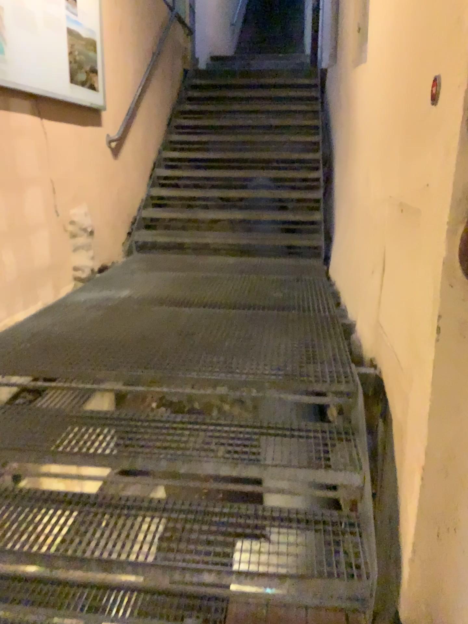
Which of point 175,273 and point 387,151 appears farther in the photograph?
point 175,273

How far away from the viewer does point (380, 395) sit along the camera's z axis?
6.53ft

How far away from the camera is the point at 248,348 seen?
89.7 inches

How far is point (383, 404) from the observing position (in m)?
1.96

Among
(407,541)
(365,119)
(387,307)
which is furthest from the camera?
(365,119)

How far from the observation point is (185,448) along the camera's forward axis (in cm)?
181

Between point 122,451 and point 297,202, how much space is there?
331 centimetres

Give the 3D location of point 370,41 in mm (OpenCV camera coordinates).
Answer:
(726, -1393, 2754)

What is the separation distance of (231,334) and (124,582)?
3.88 ft

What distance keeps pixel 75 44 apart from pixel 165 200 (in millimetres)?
1760

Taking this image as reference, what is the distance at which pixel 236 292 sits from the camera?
129 inches

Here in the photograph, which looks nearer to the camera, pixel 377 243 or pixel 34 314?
pixel 377 243

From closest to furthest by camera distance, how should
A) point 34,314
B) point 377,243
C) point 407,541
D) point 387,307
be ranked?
point 407,541
point 387,307
point 377,243
point 34,314

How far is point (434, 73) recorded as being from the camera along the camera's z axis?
4.20ft

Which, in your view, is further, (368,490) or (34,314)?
(34,314)

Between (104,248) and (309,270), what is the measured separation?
156cm

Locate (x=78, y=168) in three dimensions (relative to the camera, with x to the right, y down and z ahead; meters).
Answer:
(-1.03, -0.91, 3.45)

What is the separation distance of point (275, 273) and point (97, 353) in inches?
75.3

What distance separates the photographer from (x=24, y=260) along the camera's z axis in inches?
107

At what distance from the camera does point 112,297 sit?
3100 mm

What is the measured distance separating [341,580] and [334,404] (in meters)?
0.67

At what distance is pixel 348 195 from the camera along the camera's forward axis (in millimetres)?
3594

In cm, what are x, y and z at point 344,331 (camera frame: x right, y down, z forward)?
(54, 13, 255)
